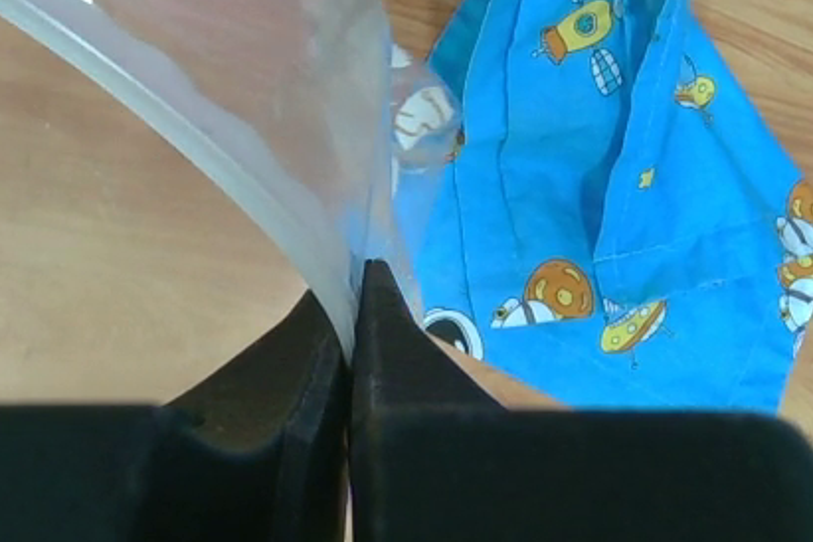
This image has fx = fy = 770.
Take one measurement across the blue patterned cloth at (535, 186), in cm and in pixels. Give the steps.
Real size ≈ 20.0 cm
Opposite edges: (412, 255), (734, 77)
Size in pixels = √((734 − 412)² + (255 − 77)²) = 368 px
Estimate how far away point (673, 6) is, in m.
0.342
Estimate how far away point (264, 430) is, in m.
0.070
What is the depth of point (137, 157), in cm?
35.4
